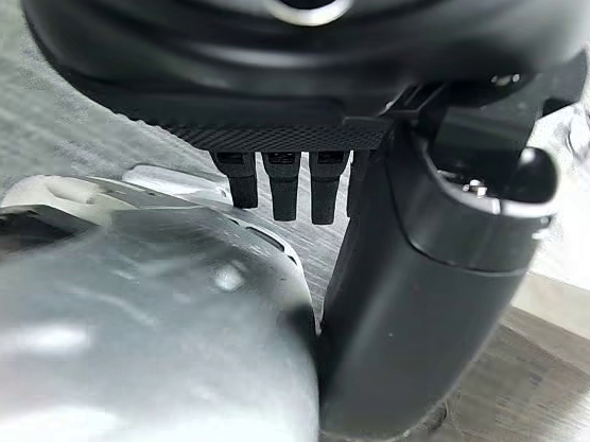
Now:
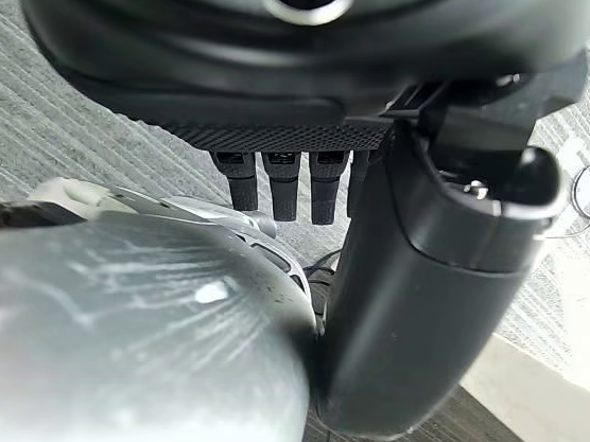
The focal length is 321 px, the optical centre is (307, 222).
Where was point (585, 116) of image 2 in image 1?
hidden
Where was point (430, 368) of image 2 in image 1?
on the gripper
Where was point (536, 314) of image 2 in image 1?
hidden
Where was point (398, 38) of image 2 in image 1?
on the gripper
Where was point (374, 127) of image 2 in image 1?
on the gripper
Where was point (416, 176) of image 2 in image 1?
on the gripper
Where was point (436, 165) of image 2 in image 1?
on the gripper
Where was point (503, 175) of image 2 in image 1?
on the gripper
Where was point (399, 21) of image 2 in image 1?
on the gripper
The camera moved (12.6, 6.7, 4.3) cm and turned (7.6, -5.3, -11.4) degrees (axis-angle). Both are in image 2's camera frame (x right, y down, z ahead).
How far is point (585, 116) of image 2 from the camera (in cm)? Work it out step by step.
Match in image 1: hidden, so can't triangulate
Depth ≈ 65.6 cm
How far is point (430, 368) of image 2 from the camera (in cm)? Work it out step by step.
Match in image 1: it moves with the camera, so can't triangulate
Depth ≈ 7.5 cm
